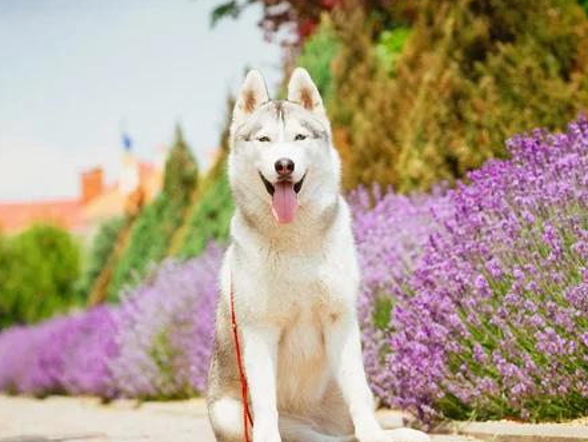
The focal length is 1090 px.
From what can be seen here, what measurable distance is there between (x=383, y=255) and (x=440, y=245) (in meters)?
1.38

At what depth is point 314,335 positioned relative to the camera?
6155 millimetres

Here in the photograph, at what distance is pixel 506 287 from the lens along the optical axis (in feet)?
24.9

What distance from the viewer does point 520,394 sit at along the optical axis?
23.4ft

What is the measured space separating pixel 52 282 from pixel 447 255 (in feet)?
133

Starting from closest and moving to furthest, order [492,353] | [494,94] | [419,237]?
[492,353], [419,237], [494,94]

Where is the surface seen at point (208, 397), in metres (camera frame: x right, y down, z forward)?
(-0.52, 1.07, 6.58)

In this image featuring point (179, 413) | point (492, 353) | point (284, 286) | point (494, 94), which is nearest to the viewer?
point (284, 286)

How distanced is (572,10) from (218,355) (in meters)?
6.44

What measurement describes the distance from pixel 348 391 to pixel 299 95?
1774 millimetres

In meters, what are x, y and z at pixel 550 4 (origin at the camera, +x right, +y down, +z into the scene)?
(2.68, -2.26, 11.41)

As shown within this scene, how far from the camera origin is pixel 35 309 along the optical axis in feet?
151

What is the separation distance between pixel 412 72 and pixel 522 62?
251 cm

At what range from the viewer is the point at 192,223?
19518 millimetres

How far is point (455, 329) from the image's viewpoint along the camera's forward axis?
7.75 meters

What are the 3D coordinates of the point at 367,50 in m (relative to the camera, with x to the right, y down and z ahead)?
(1.05, -2.45, 15.64)

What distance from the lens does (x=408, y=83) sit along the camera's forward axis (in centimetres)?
1352

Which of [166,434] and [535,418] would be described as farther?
[166,434]

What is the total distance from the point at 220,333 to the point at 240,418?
0.59m

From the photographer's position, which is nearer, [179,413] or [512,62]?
[512,62]

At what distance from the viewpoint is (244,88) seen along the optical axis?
6.46 m

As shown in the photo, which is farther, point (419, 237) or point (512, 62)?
point (512, 62)

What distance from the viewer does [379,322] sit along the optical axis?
9737mm
